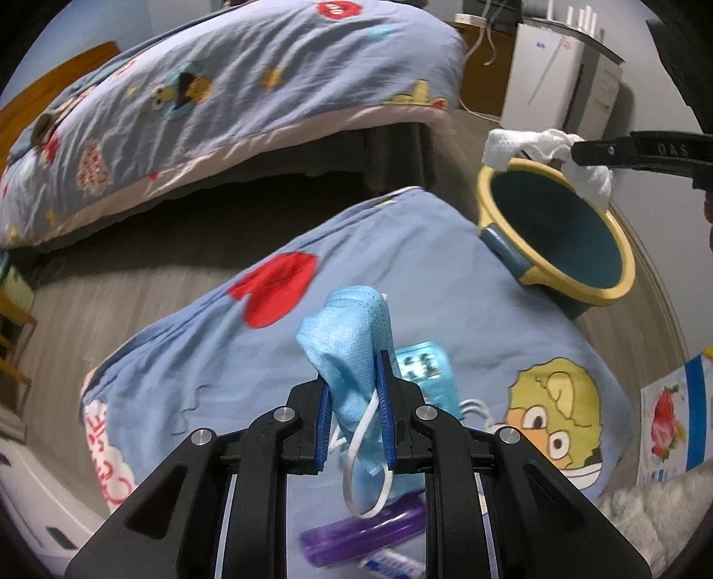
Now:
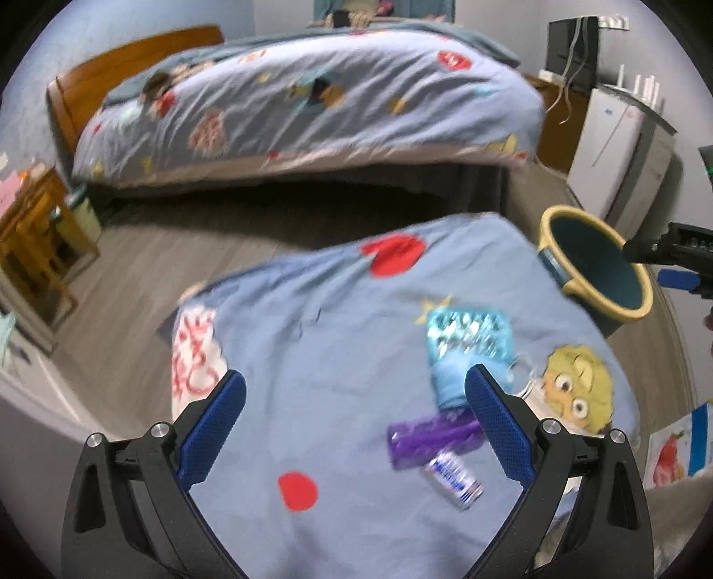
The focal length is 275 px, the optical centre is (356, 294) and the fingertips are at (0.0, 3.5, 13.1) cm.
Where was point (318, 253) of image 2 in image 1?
[187, 308]
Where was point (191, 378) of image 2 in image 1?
[108, 489]
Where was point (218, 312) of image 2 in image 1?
[108, 409]
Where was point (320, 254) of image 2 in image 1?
[188, 310]
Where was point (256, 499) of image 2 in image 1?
out of view
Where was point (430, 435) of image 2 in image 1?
[352, 537]
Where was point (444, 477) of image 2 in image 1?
[384, 573]
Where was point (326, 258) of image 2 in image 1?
[194, 317]
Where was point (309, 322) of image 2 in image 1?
[188, 409]
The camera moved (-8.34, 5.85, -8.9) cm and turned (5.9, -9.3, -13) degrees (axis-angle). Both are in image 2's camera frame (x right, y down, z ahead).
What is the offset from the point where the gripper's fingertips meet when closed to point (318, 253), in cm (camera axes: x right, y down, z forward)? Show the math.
Match in image 1: (187, 308)
Lens distortion: too large to triangulate
Estimated depth ≈ 35.1 cm
Right of the camera = (x - centre x) * depth / focal length = (318 - 356) * 35.1 / 275 = -4.9 cm
Down from the camera = (y - centre y) * depth / focal length = (253 - 294) * 35.1 / 275 = -5.2 cm
Offset = (right, down, depth) - fingertips = (-4.9, -5.2, 35.1) - (0.0, 3.5, 13.1) = (-4.9, -8.7, 22.0) cm
Would closing now pinch that exact spot? no
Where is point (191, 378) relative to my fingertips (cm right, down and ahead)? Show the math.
Match in image 1: (108, 489)
Lens distortion: too large to triangulate
Estimated depth ≈ 24.0 cm
Right of the camera ≈ -17.3 cm
Down from the camera ≈ 8.8 cm
Offset = (right, down, depth) - fingertips = (-17.3, 8.8, 24.0) - (0.0, 3.5, 13.1) = (-17.3, 5.3, 10.9) cm
Would closing now pinch that exact spot? no
